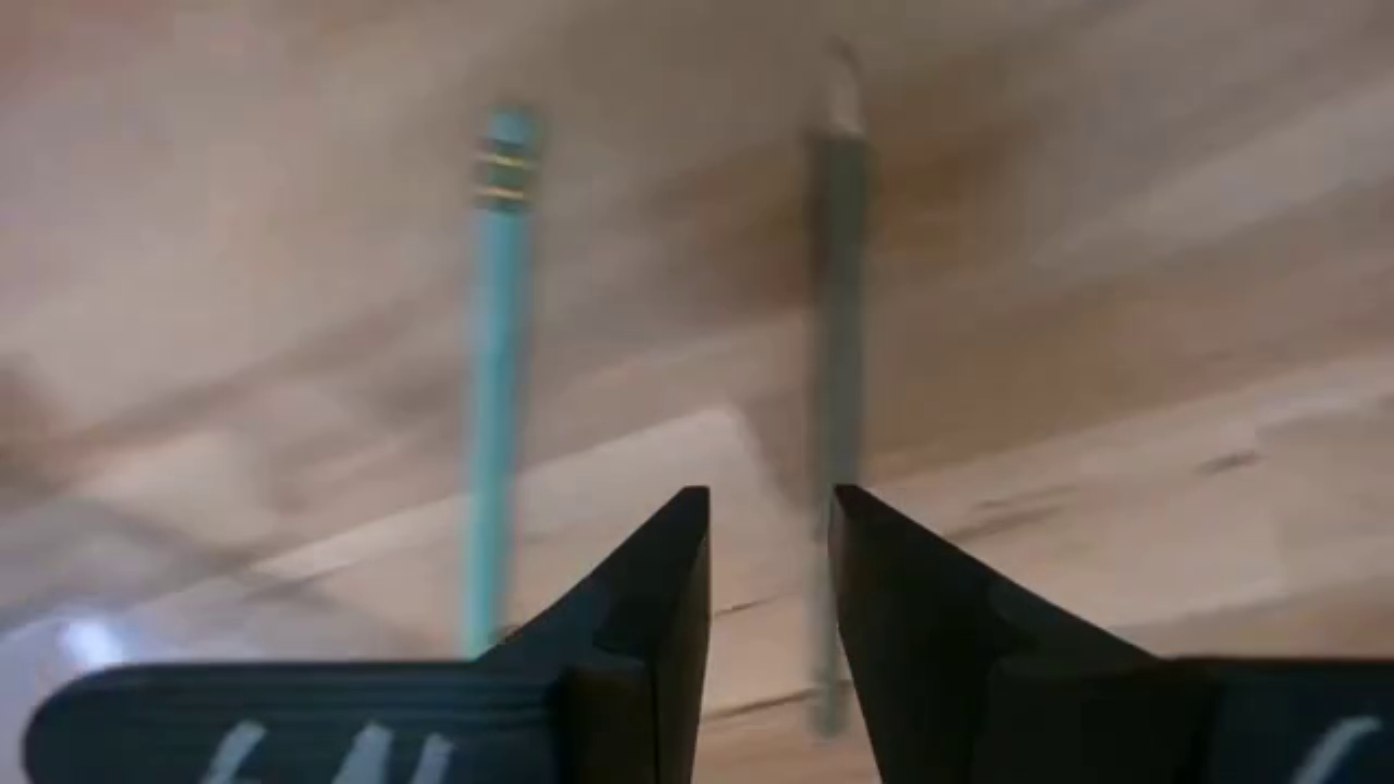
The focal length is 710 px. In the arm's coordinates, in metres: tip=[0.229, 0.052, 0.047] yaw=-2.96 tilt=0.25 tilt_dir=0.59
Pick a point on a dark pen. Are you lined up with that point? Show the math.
Dark pen: at (839, 327)
Going straight down, the gripper lands at: (817, 366)
Gap right in the picture ≈ 0.004 m
Gap up in the picture ≈ 0.009 m
Picture right, in the arm's axes = (cos(yaw), sin(yaw)) = (cos(-2.96), sin(-2.96)) = (-0.984, -0.181)
Picture up, in the arm's axes = (-sin(yaw), cos(yaw)) = (0.181, -0.984)
Move = gap right · picture right + gap up · picture up = 0.004 · (-0.984, -0.181) + 0.009 · (0.181, -0.984) = (-0.002, -0.010) m
Target = tip + move = (0.229, 0.052) + (-0.002, -0.010) = (0.227, 0.042) m
Distance to move = √((-0.002)² + (-0.010)²) = 0.010 m
Lined up (within 0.02 m)? 0.010 < 0.02, so yes
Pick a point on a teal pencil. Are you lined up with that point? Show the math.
Teal pencil: at (499, 347)
Going straight down, the gripper lands at: (817, 366)
Gap right in the picture ≈ -0.076 m
Gap up in the picture ≈ -0.001 m
Picture right, in the arm's axes = (cos(yaw), sin(yaw)) = (cos(-2.96), sin(-2.96)) = (-0.984, -0.181)
Picture up, in the arm's axes = (-sin(yaw), cos(yaw)) = (0.181, -0.984)
Move = gap right · picture right + gap up · picture up = -0.076 · (-0.984, -0.181) + (-0.001) · (0.181, -0.984) = (0.075, 0.015) m
Target = tip + move = (0.229, 0.052) + (0.075, 0.015) = (0.304, 0.067) m
Distance to move = √(0.075² + 0.015²) = 0.076 m
Lined up (within 0.02 m)? 0.076 ≥ 0.02, so no
